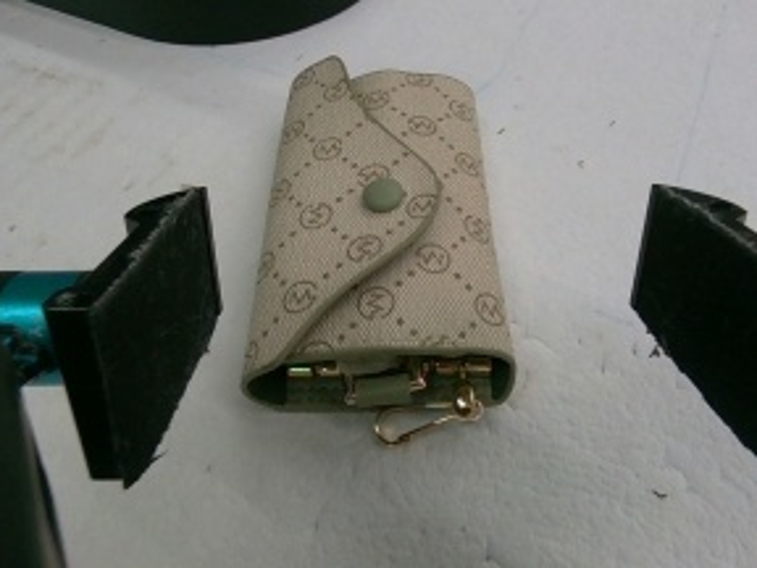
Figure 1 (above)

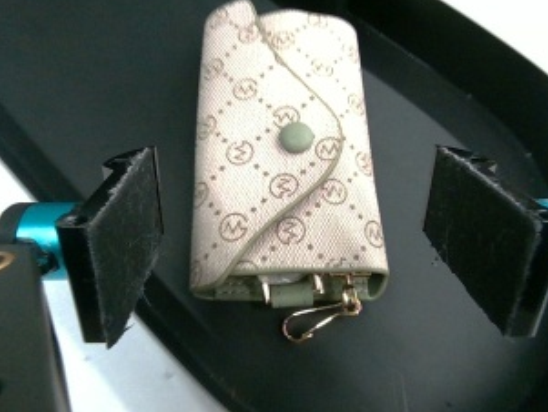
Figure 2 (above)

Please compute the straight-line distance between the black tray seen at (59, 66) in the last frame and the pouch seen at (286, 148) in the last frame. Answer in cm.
approximately 11.6 cm

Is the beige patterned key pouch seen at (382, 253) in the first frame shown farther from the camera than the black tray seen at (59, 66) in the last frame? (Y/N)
N

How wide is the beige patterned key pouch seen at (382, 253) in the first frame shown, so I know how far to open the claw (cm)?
approximately 5.8 cm

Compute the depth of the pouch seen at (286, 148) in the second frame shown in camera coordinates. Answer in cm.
approximately 11.9 cm

